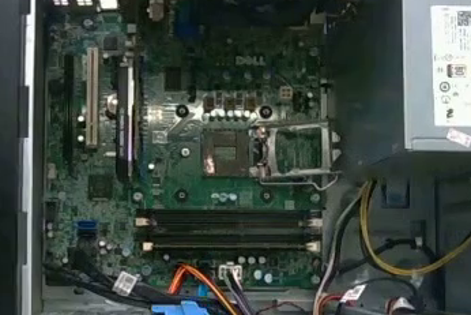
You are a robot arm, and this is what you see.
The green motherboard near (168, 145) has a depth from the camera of 47.7 centimeters.
